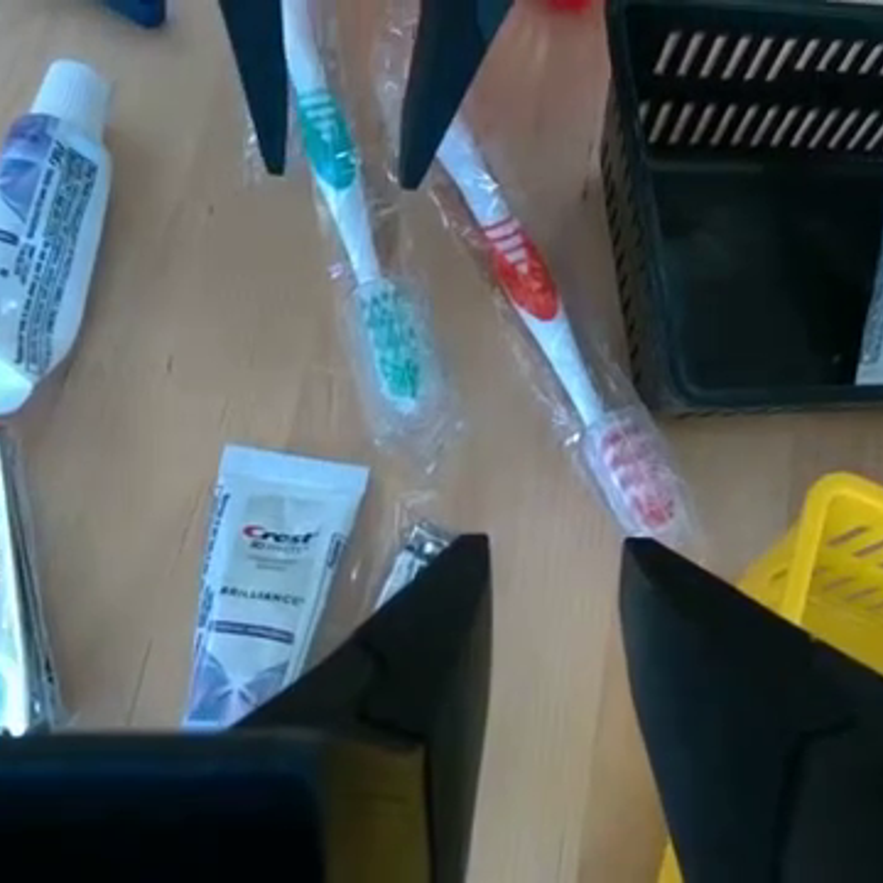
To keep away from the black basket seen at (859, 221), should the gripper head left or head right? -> left
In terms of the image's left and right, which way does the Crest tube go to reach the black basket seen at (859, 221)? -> right
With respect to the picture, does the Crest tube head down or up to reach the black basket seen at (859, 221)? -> up
